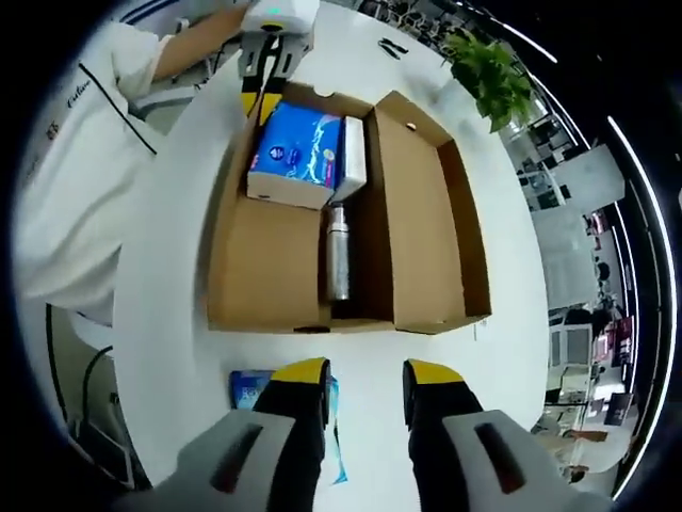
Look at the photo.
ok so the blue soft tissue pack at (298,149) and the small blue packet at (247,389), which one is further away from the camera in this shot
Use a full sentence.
Of the blue soft tissue pack at (298,149) and the small blue packet at (247,389), the one farther from the camera is the blue soft tissue pack.

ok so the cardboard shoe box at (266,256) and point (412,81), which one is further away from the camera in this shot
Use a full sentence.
Of the cardboard shoe box at (266,256) and point (412,81), the one farther from the camera is point (412,81).

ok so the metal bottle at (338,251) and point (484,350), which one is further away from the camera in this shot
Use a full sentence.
Of the metal bottle at (338,251) and point (484,350), the one farther from the camera is point (484,350).

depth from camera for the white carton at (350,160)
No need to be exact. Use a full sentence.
The white carton at (350,160) lies at roughly 25 cm from the camera.

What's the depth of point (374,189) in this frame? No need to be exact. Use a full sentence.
Point (374,189) has a depth from the camera of 24 cm.

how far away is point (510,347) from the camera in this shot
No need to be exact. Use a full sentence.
The estimated depth of point (510,347) from the camera is 45 cm.

